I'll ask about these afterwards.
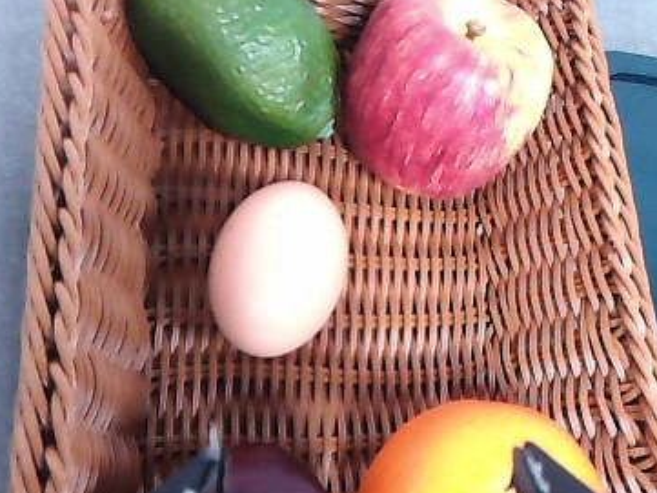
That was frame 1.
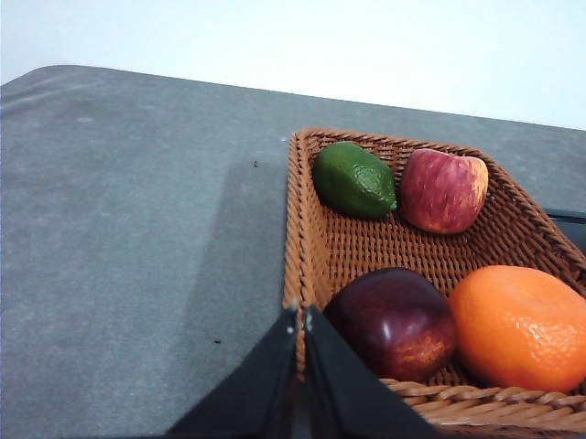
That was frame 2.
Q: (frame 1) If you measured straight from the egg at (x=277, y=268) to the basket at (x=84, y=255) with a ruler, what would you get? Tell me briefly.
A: ~5.7 centimetres
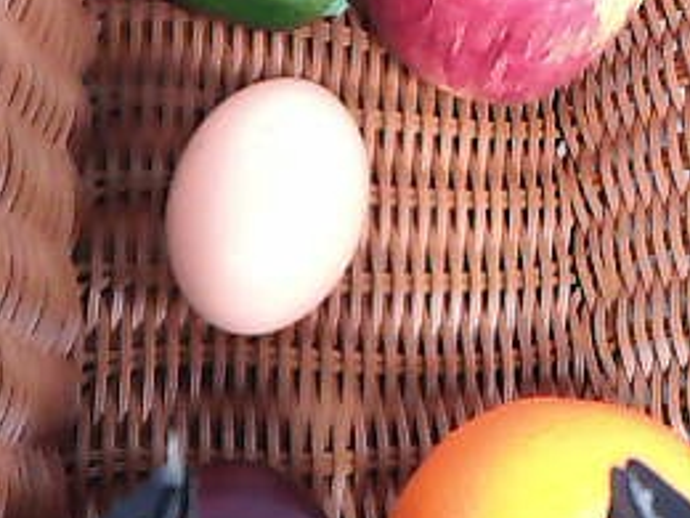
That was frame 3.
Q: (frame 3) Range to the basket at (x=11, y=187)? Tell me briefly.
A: The basket at (x=11, y=187) sits about 24.5 centimetres away.
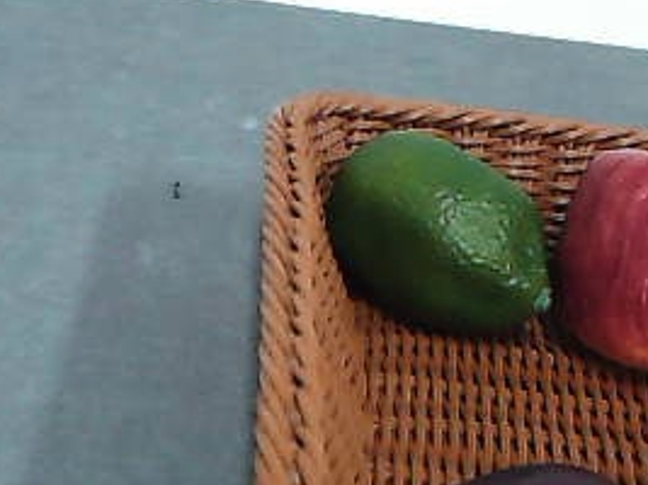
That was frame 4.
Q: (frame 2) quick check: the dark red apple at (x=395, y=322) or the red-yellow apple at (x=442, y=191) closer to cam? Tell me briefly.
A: That's the dark red apple.
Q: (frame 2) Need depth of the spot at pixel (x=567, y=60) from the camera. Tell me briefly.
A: Roughly 68.9 centimetres from the viewpoint.
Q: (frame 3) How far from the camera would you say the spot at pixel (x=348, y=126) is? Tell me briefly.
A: About 27.5 centimetres.
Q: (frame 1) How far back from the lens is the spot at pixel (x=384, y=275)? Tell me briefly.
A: Somewhere near 31.3 centimetres.
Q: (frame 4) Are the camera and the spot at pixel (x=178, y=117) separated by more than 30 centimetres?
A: Yes.
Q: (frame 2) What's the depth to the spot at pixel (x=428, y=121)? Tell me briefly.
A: Somewhere near 68.9 centimetres.
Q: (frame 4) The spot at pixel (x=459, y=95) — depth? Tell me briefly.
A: I'd say 62.4 centimetres.
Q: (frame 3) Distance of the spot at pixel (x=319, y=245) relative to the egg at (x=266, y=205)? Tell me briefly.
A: My estimate is 1.5 centimetres.
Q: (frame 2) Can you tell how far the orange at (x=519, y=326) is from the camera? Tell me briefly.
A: Depth: 20.9 centimetres.
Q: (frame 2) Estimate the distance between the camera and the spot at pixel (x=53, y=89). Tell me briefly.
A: The spot at pixel (x=53, y=89) sits about 57.8 centimetres away.
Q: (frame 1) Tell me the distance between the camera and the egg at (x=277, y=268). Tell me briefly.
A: I'd say 25.7 centimetres.
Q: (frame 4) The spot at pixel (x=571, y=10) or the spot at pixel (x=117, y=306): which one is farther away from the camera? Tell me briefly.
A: Looks like the spot at pixel (x=571, y=10).
